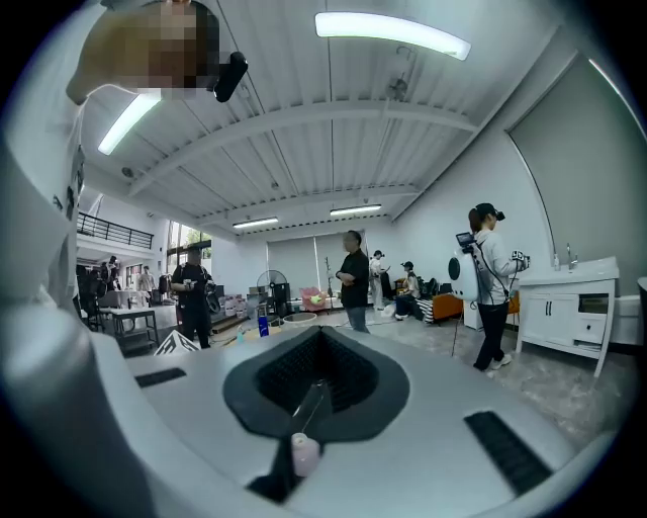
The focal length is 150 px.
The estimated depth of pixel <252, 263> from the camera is 4.85 m.
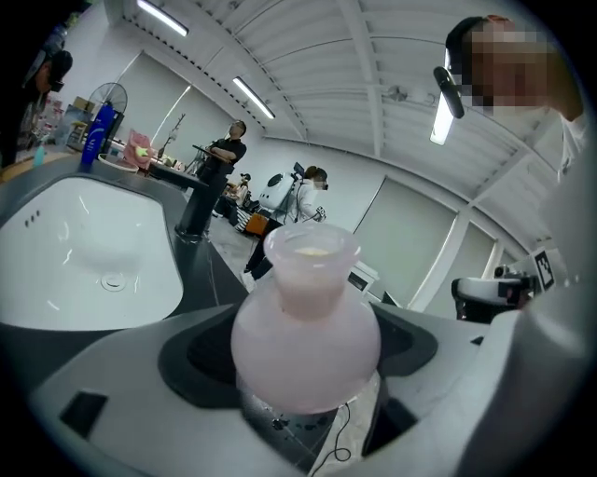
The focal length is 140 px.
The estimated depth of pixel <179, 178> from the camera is 0.19 m.
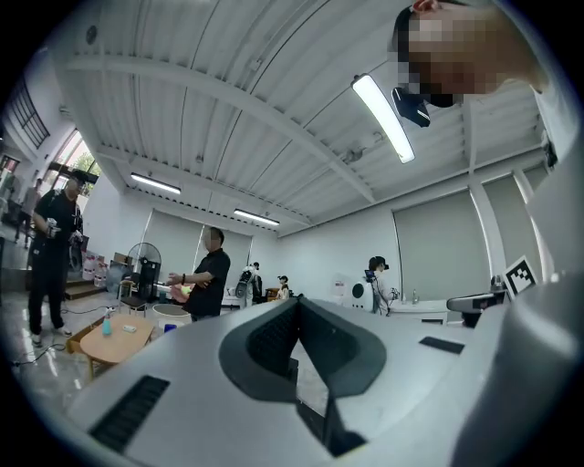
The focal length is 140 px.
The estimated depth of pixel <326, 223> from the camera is 3.72 m.
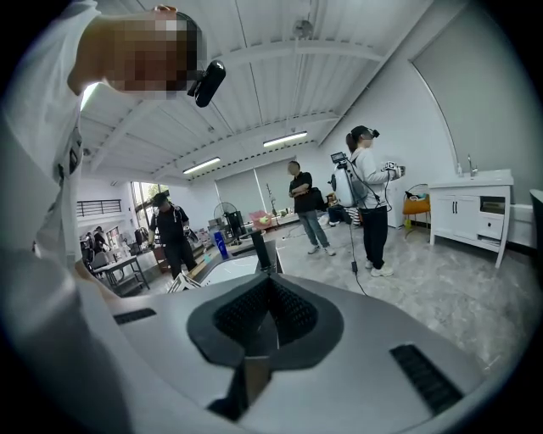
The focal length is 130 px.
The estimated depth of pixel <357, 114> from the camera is 2.13 m.
